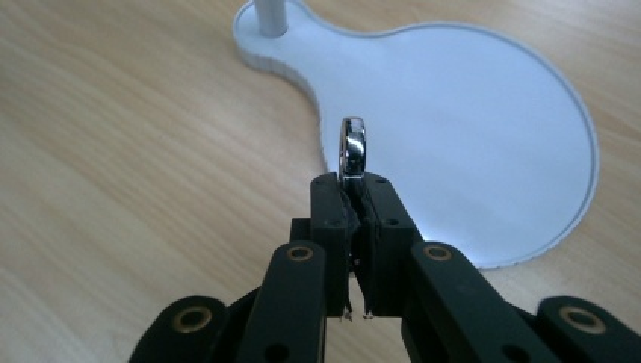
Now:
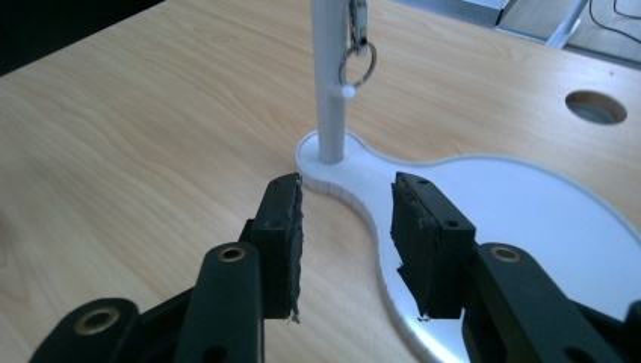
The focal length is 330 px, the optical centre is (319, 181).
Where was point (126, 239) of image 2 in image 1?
[53, 131]
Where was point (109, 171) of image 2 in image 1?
[17, 56]
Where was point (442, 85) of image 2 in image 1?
out of view
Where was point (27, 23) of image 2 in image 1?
out of view
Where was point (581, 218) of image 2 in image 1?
[531, 88]
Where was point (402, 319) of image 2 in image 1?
hidden
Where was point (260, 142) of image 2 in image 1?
[194, 16]
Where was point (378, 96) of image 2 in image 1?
out of view
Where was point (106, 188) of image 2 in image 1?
[18, 75]
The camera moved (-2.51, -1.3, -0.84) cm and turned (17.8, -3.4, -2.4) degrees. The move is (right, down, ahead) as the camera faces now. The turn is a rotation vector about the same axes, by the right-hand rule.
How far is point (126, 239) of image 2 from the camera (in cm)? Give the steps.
Match in image 1: (53, 131)
Lens distortion: small
With the camera's turn undone = (53, 131) rotated by (-17.8, 3.4, 2.4) degrees = (85, 224)
Shift in x = 85 - 126 = -41 px
Pixels from centre = 85 - 319 = -234 px
Depth = (focal length * move right - pixels from centre * move ahead) / shift = (330 * (-2.51) - (-234) * (-0.84)) / (-41) = (-828.3 - 196.56) / (-41) = -1024.86 / (-41) = 25.0 cm
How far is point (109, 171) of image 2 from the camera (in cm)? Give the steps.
Match in image 1: (17, 56)
Lens distortion: small
With the camera's turn undone = (17, 56) rotated by (-17.8, 3.4, 2.4) degrees = (72, 157)
Shift in x = 72 - 109 = -37 px
Pixels from centre = 72 - 319 = -247 px
Depth = (focal length * move right - pixels from centre * move ahead) / shift = (330 * (-2.51) - (-247) * (-0.84)) / (-37) = (-828.3 - 207.48) / (-37) = -1035.78 / (-37) = 28.0 cm
